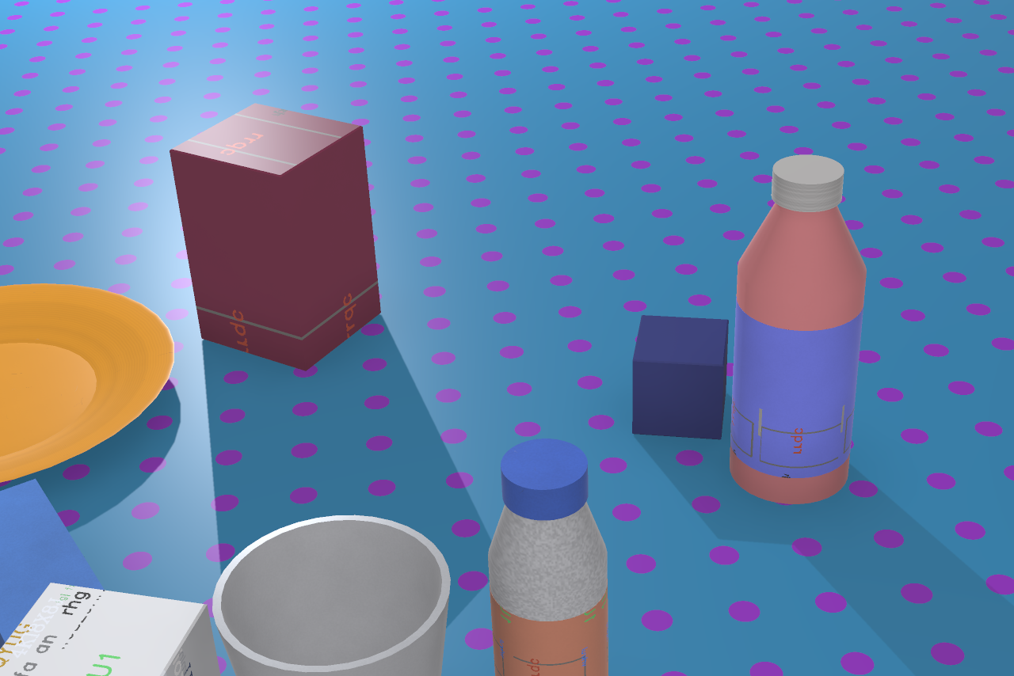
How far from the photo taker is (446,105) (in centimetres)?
113.8

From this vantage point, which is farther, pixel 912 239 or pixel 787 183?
pixel 912 239

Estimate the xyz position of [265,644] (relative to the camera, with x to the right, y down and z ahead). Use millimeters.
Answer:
(-90, 114, 567)

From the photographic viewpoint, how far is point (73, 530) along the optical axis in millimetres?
714

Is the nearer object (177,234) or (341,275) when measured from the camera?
(341,275)

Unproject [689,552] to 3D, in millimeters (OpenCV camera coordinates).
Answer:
(82, 96, 682)

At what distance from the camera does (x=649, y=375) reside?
2.435 ft

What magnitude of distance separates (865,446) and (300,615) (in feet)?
1.013

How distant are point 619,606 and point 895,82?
2.045 ft

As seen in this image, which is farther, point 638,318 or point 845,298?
point 638,318

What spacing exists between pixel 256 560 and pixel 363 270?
12.44 inches

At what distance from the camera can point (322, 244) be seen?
0.810 metres

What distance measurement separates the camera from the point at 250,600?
21.91 inches

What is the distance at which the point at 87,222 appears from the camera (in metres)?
0.994

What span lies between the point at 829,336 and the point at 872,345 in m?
0.172

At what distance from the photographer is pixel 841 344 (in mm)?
668

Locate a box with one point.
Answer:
(278, 233)

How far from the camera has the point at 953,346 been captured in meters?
0.820
